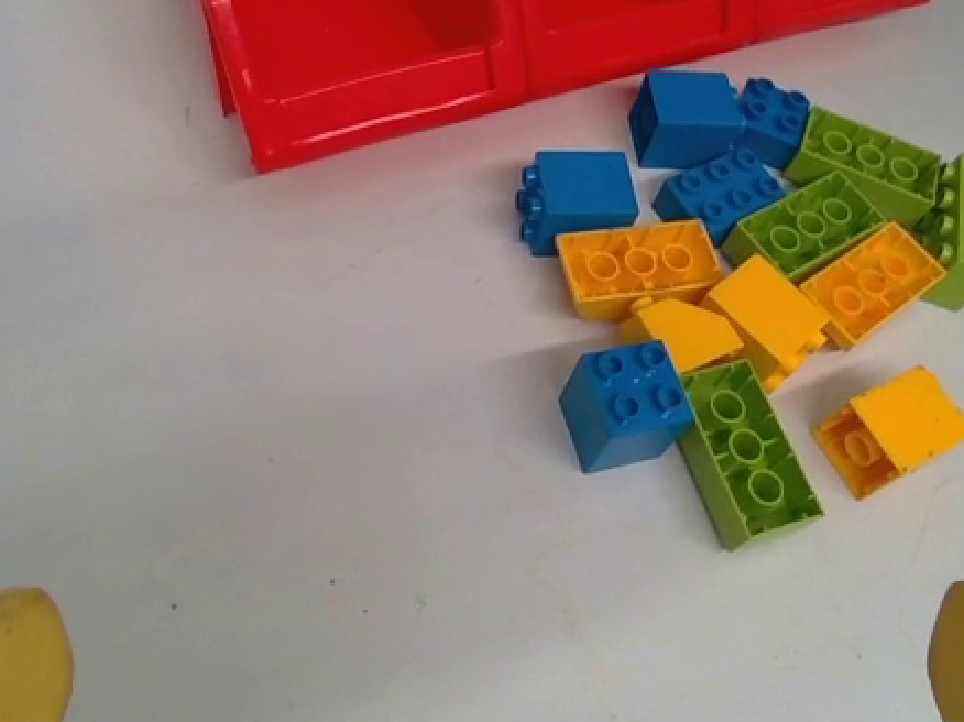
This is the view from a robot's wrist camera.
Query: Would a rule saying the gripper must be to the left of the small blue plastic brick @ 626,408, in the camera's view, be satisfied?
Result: Yes
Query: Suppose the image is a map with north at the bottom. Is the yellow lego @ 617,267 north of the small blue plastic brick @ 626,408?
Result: No
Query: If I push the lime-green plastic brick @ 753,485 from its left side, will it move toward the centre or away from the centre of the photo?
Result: Away from the centre
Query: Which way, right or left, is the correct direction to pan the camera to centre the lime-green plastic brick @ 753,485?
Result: Right
